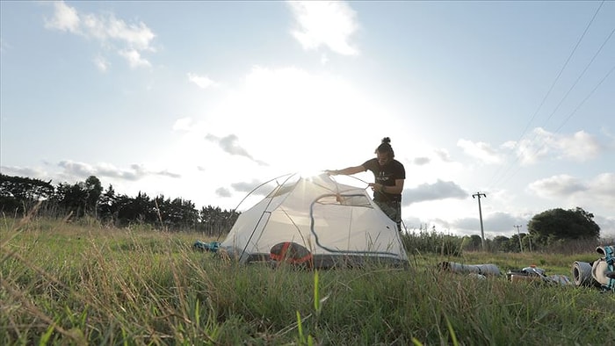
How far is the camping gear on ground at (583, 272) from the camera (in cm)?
403.5
